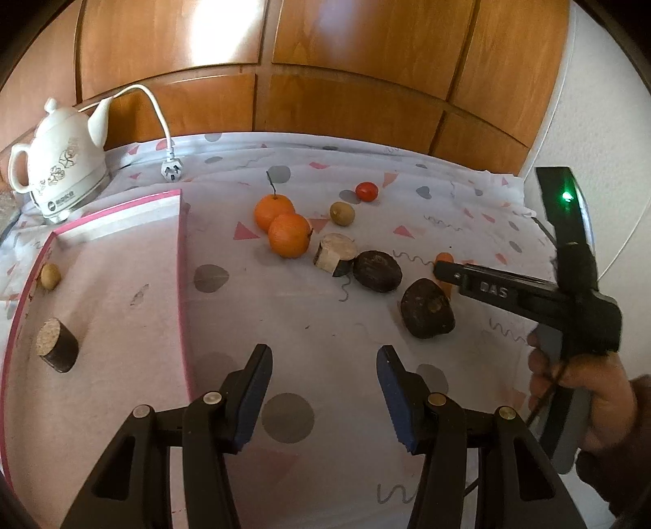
**Question:** For this image, determine the depth of the spot at (249, 153). In centimetres, please.
**Answer:** Around 36.1 cm.

**Question:** What's the distance between the spot at (254, 172) and the spot at (215, 108) in centimetres?
**Answer:** I'd say 19.9 cm.

**Question:** Can you estimate how far the spot at (355, 110) is from the spot at (360, 347) in centimetres?
**Answer:** Approximately 43.9 cm.

**Question:** Looking at this photo, what's the depth of the spot at (506, 196) in centimetres?
**Answer:** Approximately 49.3 cm.

**Question:** At what distance from the camera does the spot at (360, 347) appear in centimetres?
**Answer:** It's about 17.2 cm away.

**Question:** How much distance separates the camera from the spot at (254, 172) in centimetres?
**Answer:** Somewhere near 29.4 cm.

**Question:** Compare the depth of the spot at (357, 197) and the spot at (355, 110). Which is farther?
**Answer:** I'd go with the spot at (355, 110).

**Question:** Checking: how far is the spot at (215, 108) from my camera right now in centimetres?
**Answer:** The depth is 33.3 cm.

